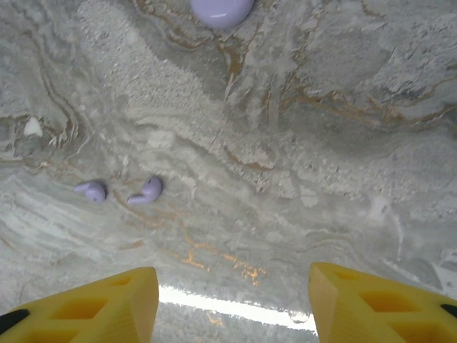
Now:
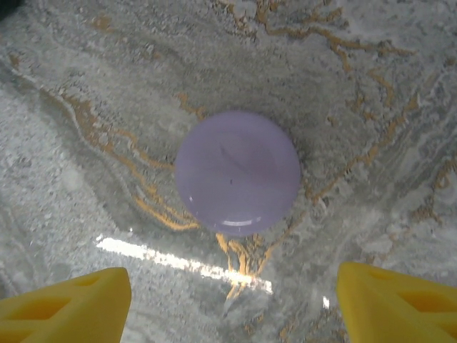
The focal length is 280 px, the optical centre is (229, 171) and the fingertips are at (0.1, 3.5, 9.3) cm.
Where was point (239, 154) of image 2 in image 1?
out of view
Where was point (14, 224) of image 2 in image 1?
[95, 76]
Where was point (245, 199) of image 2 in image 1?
out of view
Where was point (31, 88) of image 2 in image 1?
out of view
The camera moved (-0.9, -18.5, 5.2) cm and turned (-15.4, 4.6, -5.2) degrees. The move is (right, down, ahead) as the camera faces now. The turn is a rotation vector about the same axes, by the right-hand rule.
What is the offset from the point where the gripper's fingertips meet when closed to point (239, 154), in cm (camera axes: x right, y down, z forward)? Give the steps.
Same point in image 1: out of view, so can't triangulate
Estimated depth ≈ 10.1 cm
Right of the camera = (x - centre x) × depth / focal length = (239 - 229) × 10.1 / 280 = 0.4 cm
Down from the camera = (y - centre y) × depth / focal length = (154 - 171) × 10.1 / 280 = -0.6 cm
From the fingertips = (right, down, depth) - fingertips = (0.4, -0.6, 10.1) - (0.1, 3.5, 9.3) = (0.3, -4.1, 0.8) cm
If I closed now, would that point be between the fingertips? no
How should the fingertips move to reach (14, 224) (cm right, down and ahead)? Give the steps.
Same point in image 1: (95, 76)
Lens distortion: small
With the camera's turn undone = (95, 76) rotated by (15.4, -4.6, 5.2) degrees = (57, -43)
Parallax in y = -43 - 224 = -267 px
Pixels from centre = -43 - 171 = -214 px
Depth = (focal length × move down - pixels from centre × move ahead) / parallax = (280 × (-18.5) - (-214) × 5.2) / (-267) = (-5180 - (-1112.8)) / (-267) = -4067.2 / (-267) = 15.2 cm
Right of the camera = (x - centre x) × depth / focal length = (14 - 229) × 15.2 / 280 = -11.7 cm
Down from the camera = (y - centre y) × depth / focal length = (224 - 171) × 15.2 / 280 = 2.9 cm
From the fingertips = (right, down, depth) - fingertips = (-11.7, 2.9, 15.2) - (0.1, 3.5, 9.3) = (-11.8, -0.6, 5.9) cm
If I closed now, would that point be between the fingertips? no
